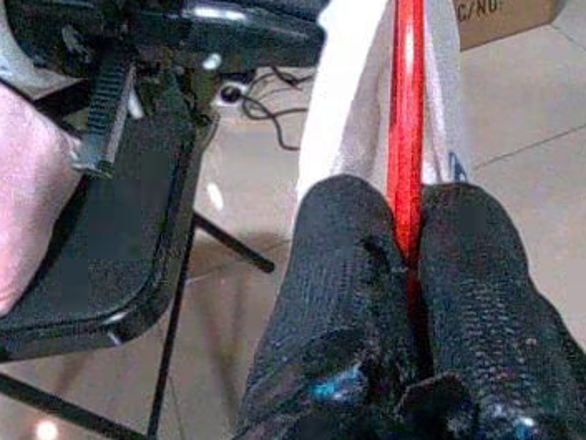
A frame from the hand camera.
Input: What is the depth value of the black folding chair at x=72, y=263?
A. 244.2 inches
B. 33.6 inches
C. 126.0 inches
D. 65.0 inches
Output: B
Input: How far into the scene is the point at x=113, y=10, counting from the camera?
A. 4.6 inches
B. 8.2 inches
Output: B
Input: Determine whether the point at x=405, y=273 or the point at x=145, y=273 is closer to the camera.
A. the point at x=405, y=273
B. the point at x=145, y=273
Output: A
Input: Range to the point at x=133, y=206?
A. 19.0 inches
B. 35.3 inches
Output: B
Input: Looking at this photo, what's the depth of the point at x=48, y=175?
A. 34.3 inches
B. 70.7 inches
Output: A
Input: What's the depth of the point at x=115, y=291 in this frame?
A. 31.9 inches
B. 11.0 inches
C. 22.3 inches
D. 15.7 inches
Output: A
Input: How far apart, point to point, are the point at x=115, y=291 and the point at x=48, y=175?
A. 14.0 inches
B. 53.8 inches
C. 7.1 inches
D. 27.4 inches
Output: C
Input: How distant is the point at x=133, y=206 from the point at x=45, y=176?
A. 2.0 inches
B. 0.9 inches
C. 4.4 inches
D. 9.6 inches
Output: C
